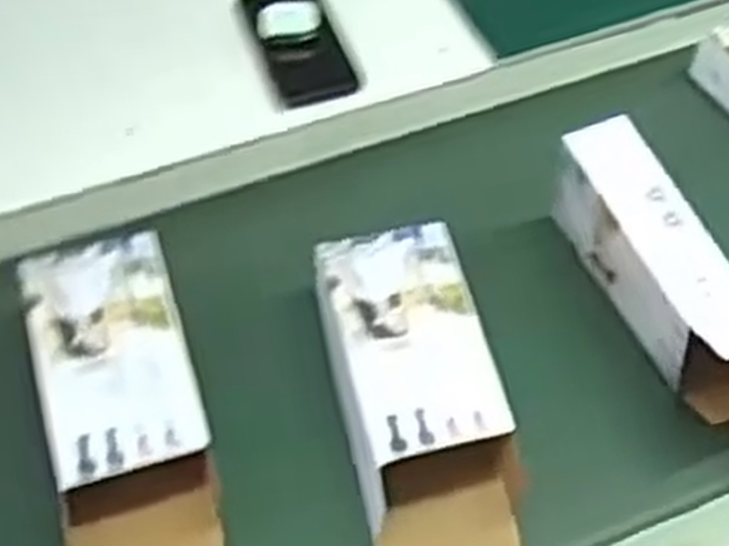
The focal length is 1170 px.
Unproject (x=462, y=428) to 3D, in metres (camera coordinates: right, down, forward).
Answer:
(0.065, 0.102, 0.773)

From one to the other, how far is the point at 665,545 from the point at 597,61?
1.475 ft

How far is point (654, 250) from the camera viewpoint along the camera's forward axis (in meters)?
0.802

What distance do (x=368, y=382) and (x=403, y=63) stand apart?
1.175 ft

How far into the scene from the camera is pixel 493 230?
96.4 cm

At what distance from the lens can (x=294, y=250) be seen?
3.092ft

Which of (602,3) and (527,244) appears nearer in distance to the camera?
(527,244)

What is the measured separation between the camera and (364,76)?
3.381 feet

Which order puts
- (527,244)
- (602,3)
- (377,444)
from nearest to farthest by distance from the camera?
1. (377,444)
2. (527,244)
3. (602,3)

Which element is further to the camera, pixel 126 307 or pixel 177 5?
pixel 177 5

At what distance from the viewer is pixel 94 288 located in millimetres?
845

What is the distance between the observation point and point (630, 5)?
1305 millimetres

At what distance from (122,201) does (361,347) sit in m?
0.271

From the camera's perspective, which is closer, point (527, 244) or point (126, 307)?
point (126, 307)

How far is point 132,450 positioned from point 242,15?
1.477 feet

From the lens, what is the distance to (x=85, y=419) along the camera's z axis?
789 mm

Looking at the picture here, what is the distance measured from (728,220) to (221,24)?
1.569 feet

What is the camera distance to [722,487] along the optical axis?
82.6 centimetres

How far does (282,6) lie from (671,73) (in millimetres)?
352

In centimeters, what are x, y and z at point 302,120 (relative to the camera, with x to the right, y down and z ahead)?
(-5.3, -13.1, 100.9)

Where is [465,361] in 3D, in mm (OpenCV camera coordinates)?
(69, 60, 799)

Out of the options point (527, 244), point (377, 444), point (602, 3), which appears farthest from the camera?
point (602, 3)

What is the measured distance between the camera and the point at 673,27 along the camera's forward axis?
1.008 meters
